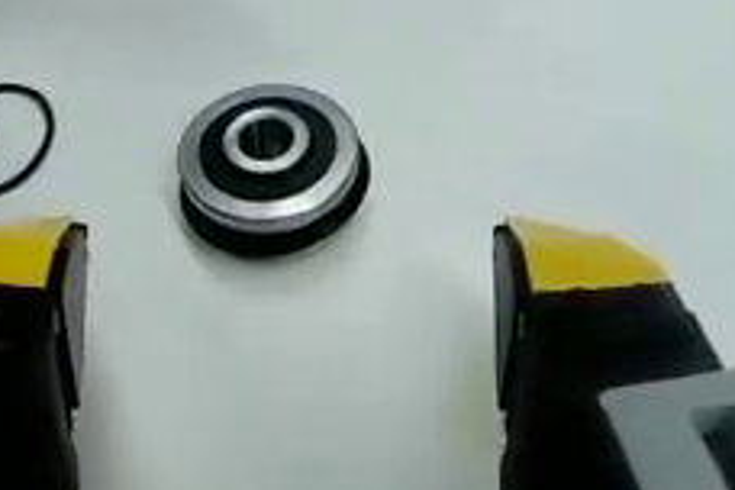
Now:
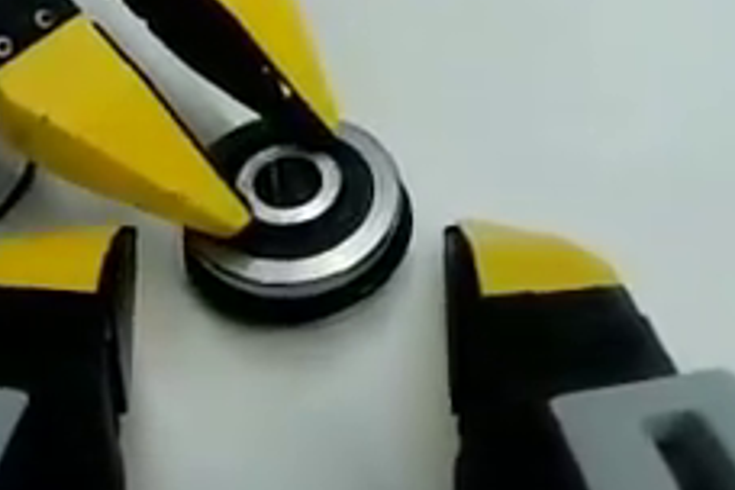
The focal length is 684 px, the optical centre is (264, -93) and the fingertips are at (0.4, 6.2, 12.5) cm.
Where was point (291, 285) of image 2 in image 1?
[267, 221]
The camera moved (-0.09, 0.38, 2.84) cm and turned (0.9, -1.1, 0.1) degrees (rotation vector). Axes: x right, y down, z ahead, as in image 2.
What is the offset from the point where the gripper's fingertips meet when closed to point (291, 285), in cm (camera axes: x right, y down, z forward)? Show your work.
Same point in image 1: (267, 221)
Lens distortion: too large to triangulate
Depth ≈ 10.5 cm
Right of the camera ≈ 0.5 cm
Down from the camera ≈ 6.5 cm
From the fingertips = (right, down, depth) − fingertips = (0.5, 6.5, 10.5) − (0.4, 6.2, 12.5) = (0.1, 0.3, -2.0) cm
Between the fingers? yes
